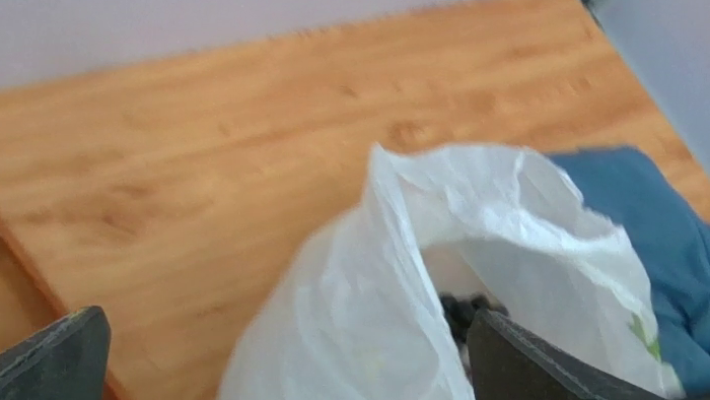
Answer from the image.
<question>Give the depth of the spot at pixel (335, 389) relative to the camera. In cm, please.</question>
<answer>36.6 cm.</answer>
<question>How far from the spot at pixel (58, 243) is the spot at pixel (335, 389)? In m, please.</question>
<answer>0.285 m.</answer>
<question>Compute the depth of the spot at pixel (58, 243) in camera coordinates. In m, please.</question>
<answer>0.516 m.</answer>
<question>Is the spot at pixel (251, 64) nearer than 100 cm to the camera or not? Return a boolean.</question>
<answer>True</answer>
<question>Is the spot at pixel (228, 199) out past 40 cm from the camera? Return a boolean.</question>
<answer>True</answer>
